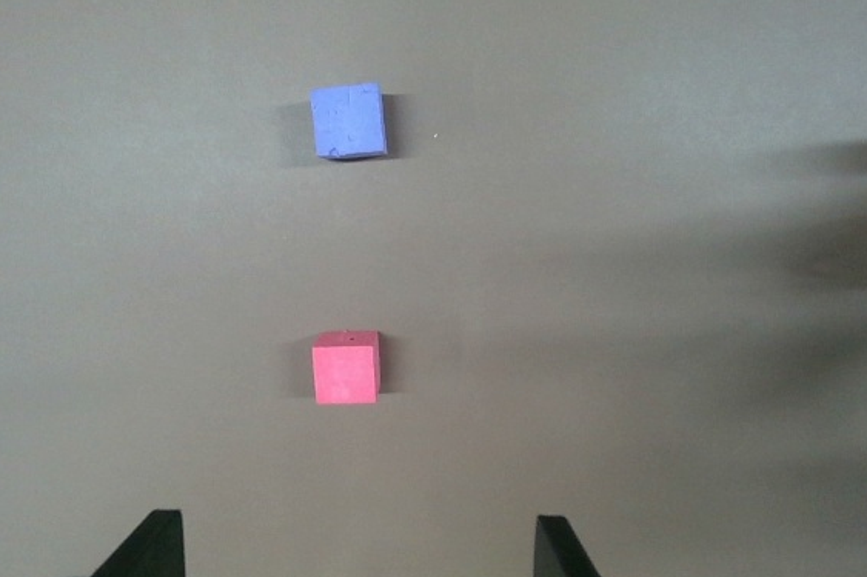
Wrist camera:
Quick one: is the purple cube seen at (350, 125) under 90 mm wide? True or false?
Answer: true
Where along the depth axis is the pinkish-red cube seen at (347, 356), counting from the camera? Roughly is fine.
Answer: Looks like 579 mm.
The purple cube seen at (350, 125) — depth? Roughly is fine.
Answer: The purple cube seen at (350, 125) sits about 527 mm away.
